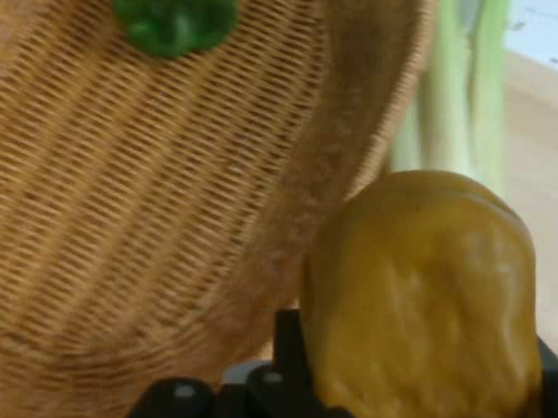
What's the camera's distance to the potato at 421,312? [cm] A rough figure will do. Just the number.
14

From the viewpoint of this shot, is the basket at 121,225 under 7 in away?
No.

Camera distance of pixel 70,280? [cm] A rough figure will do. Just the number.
40

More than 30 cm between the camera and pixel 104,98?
Yes.

